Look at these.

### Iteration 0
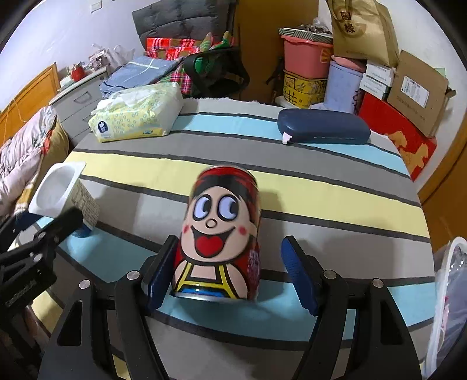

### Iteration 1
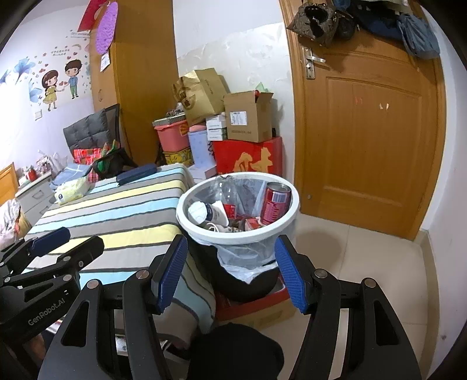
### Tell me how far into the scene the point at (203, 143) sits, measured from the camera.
44.3 inches

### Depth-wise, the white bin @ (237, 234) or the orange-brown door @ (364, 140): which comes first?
the white bin

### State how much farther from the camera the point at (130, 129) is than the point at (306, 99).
10.8 inches

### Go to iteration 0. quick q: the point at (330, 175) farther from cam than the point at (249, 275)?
yes

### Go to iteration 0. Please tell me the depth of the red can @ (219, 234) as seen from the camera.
3.5 inches

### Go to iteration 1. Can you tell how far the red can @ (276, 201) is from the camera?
13.2 inches

